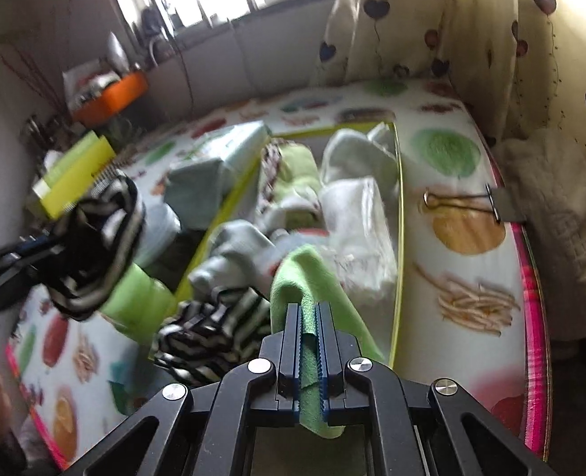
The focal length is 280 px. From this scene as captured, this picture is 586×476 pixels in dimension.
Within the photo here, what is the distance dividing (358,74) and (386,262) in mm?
483

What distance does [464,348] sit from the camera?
134 mm

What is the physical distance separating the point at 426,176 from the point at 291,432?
0.250m

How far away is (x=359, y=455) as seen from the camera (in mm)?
113

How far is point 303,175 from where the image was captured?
0.250 metres

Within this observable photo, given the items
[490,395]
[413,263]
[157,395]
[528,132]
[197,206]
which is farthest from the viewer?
[528,132]

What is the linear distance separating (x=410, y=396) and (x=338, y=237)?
0.132 m

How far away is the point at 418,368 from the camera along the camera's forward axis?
0.137 metres

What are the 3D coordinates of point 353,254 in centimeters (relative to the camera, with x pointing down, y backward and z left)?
(1.0, -17.5, -3.9)

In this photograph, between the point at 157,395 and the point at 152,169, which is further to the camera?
the point at 152,169

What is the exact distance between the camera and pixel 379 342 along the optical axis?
0.491 feet

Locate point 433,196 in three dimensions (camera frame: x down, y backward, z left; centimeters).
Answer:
(-3.8, -22.6, -12.7)

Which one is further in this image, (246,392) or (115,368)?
(115,368)

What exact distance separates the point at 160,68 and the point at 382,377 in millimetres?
907

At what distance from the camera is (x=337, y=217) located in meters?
0.197

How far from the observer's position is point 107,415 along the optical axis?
0.165 m

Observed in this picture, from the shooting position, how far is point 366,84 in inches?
18.62

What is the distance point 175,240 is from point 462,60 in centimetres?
60.1

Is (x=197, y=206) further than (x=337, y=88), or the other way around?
(x=337, y=88)

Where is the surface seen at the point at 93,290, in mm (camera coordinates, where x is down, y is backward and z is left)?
(23, -95, 88)

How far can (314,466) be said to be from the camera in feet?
0.377

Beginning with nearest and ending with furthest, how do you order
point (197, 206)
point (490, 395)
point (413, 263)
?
1. point (490, 395)
2. point (413, 263)
3. point (197, 206)

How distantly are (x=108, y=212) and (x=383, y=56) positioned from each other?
1.765ft
